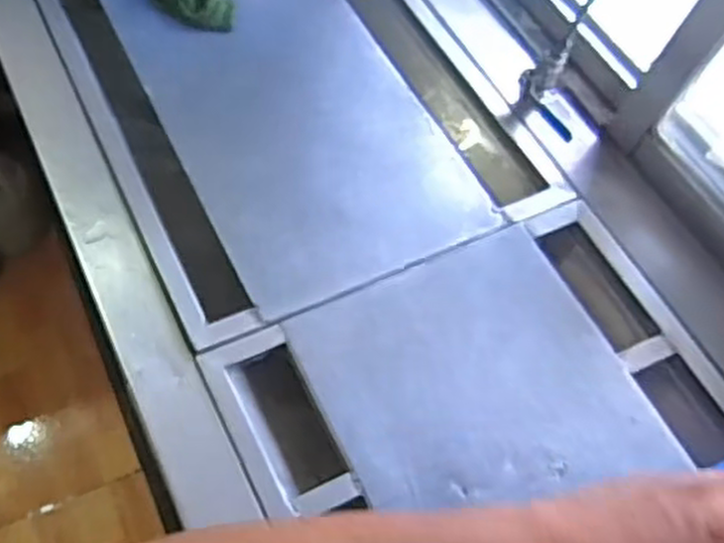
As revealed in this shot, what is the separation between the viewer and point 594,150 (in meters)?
1.055

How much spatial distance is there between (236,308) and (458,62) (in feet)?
1.603

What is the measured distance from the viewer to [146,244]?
883 millimetres

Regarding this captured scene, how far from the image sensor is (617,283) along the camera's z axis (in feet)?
3.221

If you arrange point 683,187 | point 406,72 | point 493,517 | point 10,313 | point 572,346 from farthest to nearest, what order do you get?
point 10,313 > point 406,72 > point 683,187 > point 572,346 > point 493,517

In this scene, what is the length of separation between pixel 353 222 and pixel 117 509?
30.20 inches

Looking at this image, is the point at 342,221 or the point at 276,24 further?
the point at 276,24

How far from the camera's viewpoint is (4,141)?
147.1 cm

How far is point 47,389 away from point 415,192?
2.785 ft

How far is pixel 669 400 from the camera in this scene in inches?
36.93

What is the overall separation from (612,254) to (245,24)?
1.873ft

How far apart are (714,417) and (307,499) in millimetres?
455

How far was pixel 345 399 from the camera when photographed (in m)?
0.836

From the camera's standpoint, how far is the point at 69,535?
4.255 ft

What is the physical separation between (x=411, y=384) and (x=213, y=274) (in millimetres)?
259

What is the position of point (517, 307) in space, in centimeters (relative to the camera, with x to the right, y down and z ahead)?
(16.1, 4.0, 90.4)

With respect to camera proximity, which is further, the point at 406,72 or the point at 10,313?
the point at 10,313

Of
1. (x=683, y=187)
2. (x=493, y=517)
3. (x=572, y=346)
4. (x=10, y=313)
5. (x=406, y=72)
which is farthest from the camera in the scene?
(x=10, y=313)

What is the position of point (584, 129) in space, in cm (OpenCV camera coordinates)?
(27.2, -18.4, 105.7)

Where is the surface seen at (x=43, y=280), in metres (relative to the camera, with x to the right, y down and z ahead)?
(-0.646, 0.020, 1.413)

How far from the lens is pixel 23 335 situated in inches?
54.71

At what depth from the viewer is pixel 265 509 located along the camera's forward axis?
2.537ft
